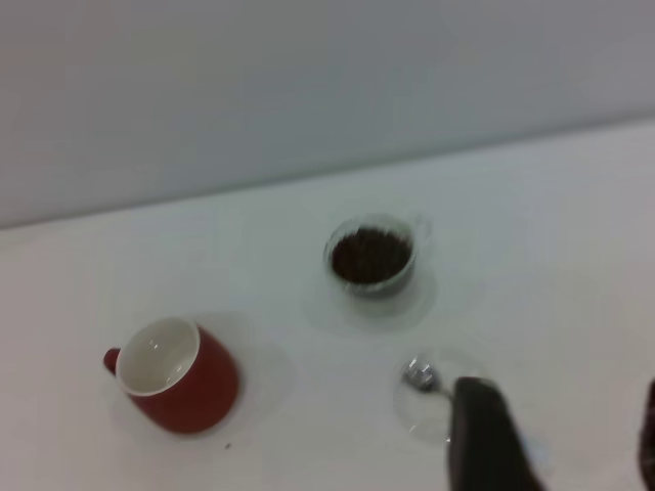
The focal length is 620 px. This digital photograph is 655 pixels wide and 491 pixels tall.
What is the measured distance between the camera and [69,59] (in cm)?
63.5

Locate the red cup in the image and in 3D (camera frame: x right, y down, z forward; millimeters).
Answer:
(179,381), at (-115, 106, 507)

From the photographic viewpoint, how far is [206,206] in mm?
778

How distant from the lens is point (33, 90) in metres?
0.67

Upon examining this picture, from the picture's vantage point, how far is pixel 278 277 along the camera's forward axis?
0.67 m

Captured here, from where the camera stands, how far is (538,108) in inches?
26.31

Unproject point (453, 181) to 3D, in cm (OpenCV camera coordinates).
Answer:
(14.5, -7.6, 68.3)

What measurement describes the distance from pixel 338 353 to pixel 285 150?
26.0cm

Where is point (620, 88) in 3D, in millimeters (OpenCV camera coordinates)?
(306, -167, 645)

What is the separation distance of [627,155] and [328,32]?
1.070ft

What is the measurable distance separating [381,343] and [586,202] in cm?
24.6

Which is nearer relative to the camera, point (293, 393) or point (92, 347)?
point (293, 393)

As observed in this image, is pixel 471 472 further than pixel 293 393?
No

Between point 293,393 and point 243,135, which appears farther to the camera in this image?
point 243,135

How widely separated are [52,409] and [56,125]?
31.1 centimetres

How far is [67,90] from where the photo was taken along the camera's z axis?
66.6 cm

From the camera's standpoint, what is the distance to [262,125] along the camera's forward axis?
695mm

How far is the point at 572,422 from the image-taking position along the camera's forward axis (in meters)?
0.49
